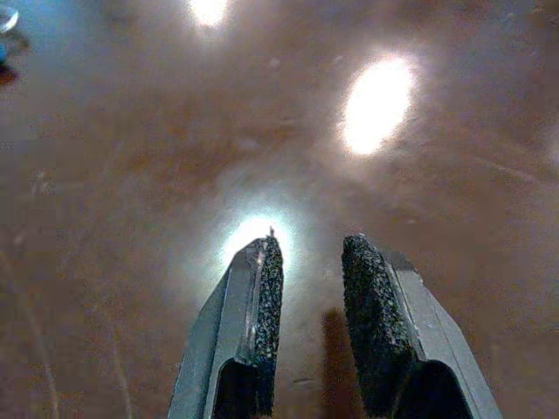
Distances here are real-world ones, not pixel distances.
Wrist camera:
Q1. Tell me the distance between point 93,65 and point 19,392. Roughly is fine.
A1. 17 centimetres

Q2. Tell me the distance between point 522,159 and point 431,264. Roughly is fine.
A2. 10 centimetres

Q3. Tell me the distance between point 398,175 and point 108,293. Roughly is fine.
A3. 13 centimetres

Q4. How much greater is the camera distance to point 488,231 than to point 108,293? Roughly is fine.
A4. 3 centimetres

